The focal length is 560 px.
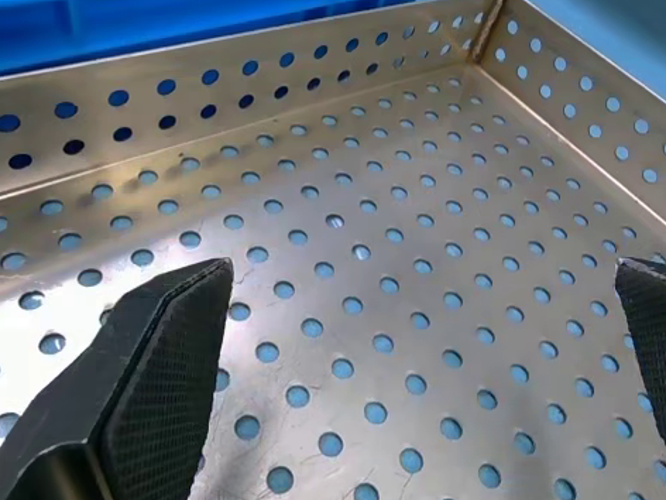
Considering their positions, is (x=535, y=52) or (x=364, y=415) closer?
(x=364, y=415)

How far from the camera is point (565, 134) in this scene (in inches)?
9.59

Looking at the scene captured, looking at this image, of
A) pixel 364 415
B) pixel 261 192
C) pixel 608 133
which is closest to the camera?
pixel 364 415

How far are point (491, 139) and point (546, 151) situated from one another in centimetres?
2.5

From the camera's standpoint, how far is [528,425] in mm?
155

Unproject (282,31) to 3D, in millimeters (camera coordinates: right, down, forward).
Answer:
(-17, -72, 181)

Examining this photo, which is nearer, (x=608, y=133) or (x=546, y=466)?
(x=546, y=466)

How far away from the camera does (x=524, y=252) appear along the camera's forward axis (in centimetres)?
19.6

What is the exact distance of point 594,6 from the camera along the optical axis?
1.081ft

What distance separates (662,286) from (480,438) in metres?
0.080

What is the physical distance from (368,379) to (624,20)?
0.978ft

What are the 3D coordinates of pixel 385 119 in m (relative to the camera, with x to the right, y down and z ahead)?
(0.021, -0.053, 0.225)

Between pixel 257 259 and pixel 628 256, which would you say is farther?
pixel 628 256

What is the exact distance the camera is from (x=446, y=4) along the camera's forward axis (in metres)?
0.223

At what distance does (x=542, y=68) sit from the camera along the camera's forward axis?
240 mm

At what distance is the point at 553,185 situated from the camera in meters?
0.222

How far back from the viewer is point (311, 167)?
19.9cm

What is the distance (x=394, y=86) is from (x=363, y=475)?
16.4 centimetres

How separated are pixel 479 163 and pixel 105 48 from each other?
141 millimetres

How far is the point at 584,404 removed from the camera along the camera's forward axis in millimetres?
162

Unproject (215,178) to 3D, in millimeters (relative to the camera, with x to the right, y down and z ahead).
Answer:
(-39, -24, 187)

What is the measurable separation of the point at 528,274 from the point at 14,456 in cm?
16.6

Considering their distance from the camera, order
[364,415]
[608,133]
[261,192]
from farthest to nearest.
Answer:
1. [608,133]
2. [261,192]
3. [364,415]
